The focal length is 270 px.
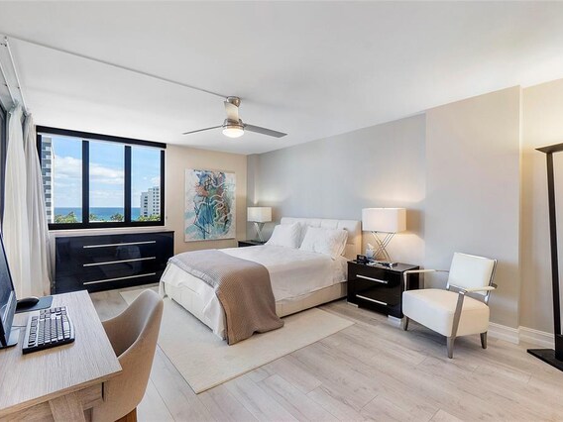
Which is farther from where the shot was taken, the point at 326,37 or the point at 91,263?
the point at 91,263

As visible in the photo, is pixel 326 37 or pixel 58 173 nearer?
pixel 326 37

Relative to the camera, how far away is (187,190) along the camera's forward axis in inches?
218

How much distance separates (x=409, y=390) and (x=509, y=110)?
2.89m

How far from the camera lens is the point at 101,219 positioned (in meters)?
4.73

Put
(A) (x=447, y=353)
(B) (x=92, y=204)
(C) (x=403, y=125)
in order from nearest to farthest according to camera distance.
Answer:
(A) (x=447, y=353)
(C) (x=403, y=125)
(B) (x=92, y=204)

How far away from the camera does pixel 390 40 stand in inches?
78.9

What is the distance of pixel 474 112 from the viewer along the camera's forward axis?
3.13m

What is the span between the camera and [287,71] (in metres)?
2.47

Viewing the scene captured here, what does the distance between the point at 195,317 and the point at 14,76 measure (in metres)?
3.06

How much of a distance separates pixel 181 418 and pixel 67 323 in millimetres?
1009

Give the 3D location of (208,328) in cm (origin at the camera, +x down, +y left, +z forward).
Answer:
(133, 83, 309)

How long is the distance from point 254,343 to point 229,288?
0.60 m

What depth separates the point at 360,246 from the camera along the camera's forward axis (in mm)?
4343

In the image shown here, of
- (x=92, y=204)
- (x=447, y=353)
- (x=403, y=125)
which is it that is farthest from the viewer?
(x=92, y=204)

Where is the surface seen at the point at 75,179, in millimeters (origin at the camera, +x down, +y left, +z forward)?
(-522, 3437, 4479)

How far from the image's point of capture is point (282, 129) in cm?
429

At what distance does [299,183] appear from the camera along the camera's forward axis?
5.40 metres

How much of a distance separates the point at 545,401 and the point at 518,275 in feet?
4.03

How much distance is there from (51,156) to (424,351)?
5.75m

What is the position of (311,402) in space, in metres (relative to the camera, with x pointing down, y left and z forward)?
(1.36, -0.21, 1.96)

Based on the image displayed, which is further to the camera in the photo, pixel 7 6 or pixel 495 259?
pixel 495 259

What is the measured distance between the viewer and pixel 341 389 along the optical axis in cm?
210
